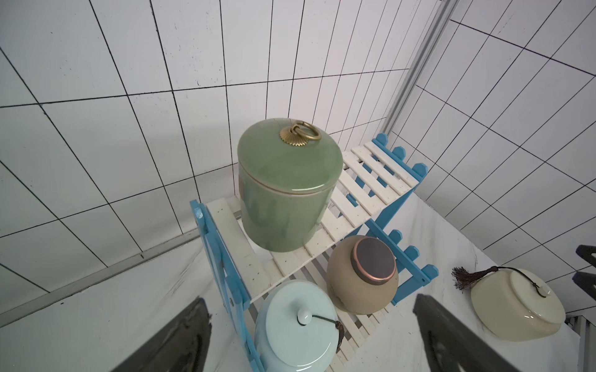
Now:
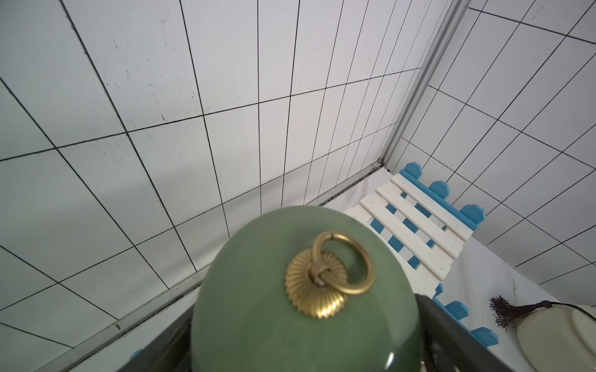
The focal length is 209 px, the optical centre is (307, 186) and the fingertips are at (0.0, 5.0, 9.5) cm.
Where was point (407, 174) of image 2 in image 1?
[377, 141]
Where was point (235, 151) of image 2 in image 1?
[246, 119]
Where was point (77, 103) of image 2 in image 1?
[146, 64]
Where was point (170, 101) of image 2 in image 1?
[204, 71]
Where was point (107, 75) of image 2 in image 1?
[167, 47]
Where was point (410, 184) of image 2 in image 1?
[377, 148]
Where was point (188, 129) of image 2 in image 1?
[214, 95]
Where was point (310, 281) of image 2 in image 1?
[291, 133]
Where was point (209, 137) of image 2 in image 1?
[228, 104]
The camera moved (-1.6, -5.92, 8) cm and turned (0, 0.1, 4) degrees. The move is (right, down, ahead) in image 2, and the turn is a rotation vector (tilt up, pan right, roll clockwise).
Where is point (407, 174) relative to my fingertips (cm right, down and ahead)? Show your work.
Same point in image 1: (377, 141)
Lens distortion: small, but non-square pixels can throw off triangulation
Depth by eye ≈ 25.6 cm
Right of the camera = (x − centre x) × depth ÷ focal length = (407 − 307) × 25.6 ÷ 209 = 12.2 cm
Down from the camera = (y − centre y) × depth ÷ focal length = (174 − 186) × 25.6 ÷ 209 = -1.5 cm
From the fingertips = (right, down, depth) − fingertips = (12.2, -1.5, 25.6) − (0.0, 5.0, 9.5) = (12.2, -6.5, 16.1) cm
Between the fingers? no
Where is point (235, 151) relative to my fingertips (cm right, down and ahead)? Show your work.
Same point in image 1: (246, 119)
Lens distortion: small, but non-square pixels can throw off triangulation
Depth by eye ≈ 30.1 cm
Right of the camera ≈ -10.3 cm
Down from the camera ≈ -4.8 cm
From the fingertips = (right, down, depth) − fingertips = (-10.3, -4.8, 30.1) − (0.0, 5.0, 9.5) = (-10.3, -9.8, 20.6) cm
Between the fingers? no
